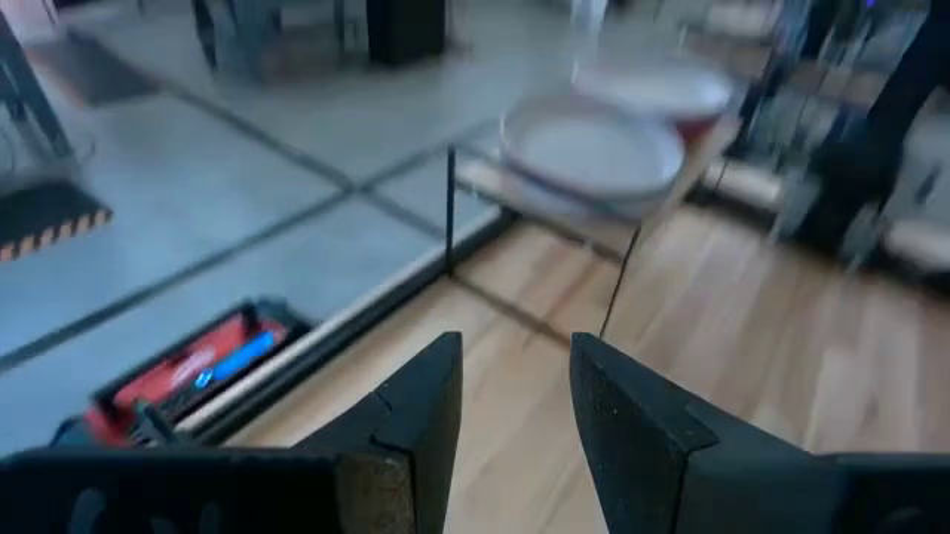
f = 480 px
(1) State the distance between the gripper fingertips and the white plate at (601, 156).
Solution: about 431 mm
